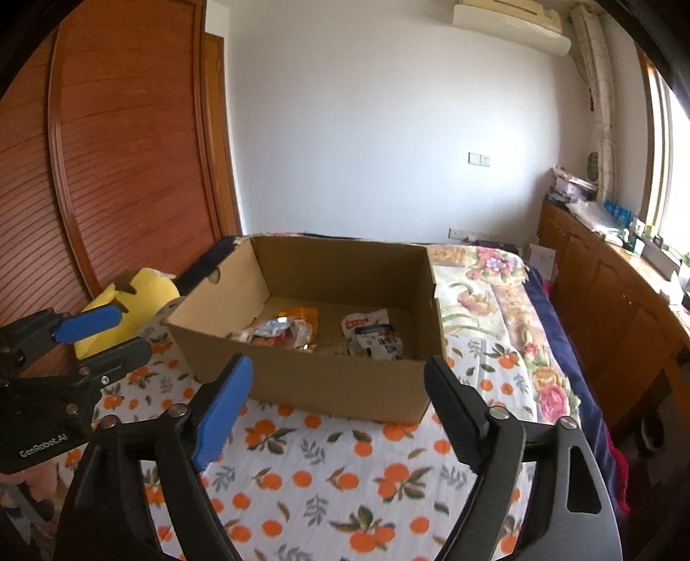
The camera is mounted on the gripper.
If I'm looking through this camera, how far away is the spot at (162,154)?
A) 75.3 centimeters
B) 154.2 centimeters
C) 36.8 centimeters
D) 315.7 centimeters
A)

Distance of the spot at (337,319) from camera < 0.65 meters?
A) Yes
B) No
A)

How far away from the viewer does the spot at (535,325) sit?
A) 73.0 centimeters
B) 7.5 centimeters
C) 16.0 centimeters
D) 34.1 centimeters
A)

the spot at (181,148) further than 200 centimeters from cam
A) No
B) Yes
A)

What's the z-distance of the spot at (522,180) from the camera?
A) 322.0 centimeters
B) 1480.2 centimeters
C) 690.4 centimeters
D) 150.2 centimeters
D)

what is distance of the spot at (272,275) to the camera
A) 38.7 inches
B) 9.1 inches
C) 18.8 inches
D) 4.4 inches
C)

